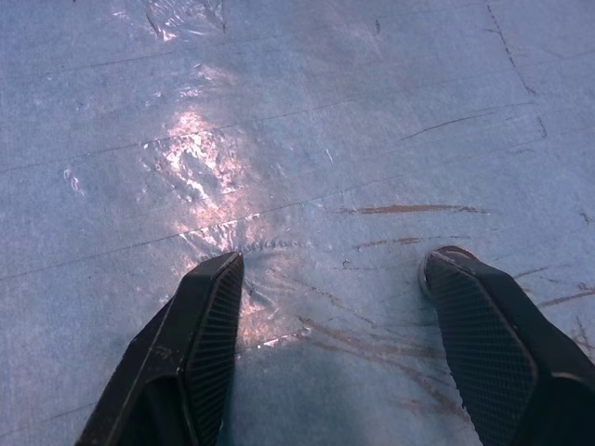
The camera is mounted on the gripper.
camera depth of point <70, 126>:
4.6 in
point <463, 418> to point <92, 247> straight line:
4.3 in
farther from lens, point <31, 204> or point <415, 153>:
point <415, 153>
